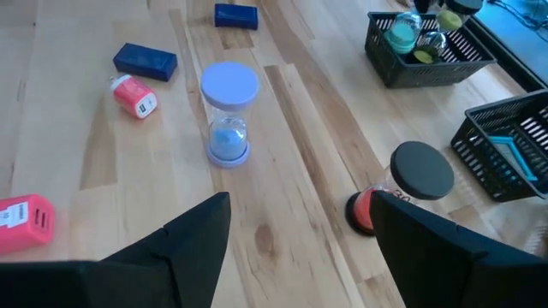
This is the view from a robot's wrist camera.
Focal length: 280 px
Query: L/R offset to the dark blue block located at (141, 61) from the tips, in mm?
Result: For the dark blue block located at (141, 61): 172 mm left.
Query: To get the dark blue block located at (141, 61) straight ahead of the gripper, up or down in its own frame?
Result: To aim directly at the dark blue block located at (141, 61), the end effector must shift, in its own frame, up.
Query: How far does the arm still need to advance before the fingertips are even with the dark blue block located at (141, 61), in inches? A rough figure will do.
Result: The dark blue block located at (141, 61): 9 in.
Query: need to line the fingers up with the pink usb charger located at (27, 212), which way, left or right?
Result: Easy: left.
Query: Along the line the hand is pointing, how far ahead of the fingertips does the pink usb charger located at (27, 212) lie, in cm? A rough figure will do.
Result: It's 8 cm.
